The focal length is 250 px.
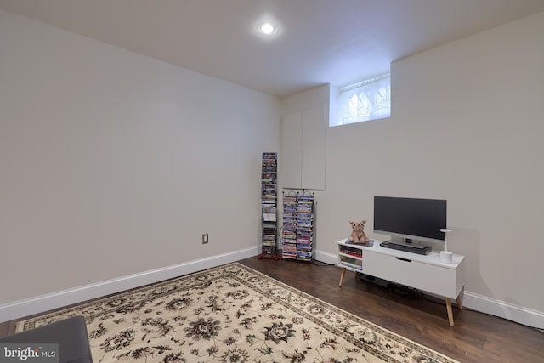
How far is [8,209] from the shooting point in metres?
2.10

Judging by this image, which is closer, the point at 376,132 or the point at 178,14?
the point at 178,14

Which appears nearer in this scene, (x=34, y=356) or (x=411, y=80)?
(x=34, y=356)

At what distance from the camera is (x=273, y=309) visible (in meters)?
2.28

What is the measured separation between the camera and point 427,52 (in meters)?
2.57

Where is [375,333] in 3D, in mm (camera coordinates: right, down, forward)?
(803, 1183, 1930)

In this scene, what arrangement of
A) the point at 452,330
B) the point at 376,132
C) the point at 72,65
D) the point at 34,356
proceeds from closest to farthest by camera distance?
1. the point at 34,356
2. the point at 452,330
3. the point at 72,65
4. the point at 376,132

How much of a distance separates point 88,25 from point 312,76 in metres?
2.41

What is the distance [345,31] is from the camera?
2.25 meters

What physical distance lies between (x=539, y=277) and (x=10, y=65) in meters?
4.71

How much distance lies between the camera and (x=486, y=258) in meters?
2.26

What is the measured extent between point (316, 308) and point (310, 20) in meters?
2.55

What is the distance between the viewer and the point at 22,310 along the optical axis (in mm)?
2127

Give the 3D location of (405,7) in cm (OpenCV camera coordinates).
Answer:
(103, -135, 193)

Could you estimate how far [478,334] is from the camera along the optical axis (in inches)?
76.1

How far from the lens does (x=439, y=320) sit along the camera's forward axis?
2109 millimetres

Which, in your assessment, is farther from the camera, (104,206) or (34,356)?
(104,206)

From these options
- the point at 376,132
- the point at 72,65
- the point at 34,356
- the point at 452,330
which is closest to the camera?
the point at 34,356

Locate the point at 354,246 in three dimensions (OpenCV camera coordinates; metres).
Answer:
(0.89, 0.71, 2.70)

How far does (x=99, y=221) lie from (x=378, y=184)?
3.10 metres

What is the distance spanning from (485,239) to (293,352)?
6.53 ft

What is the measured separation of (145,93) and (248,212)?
6.82ft

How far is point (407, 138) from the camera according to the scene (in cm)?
275
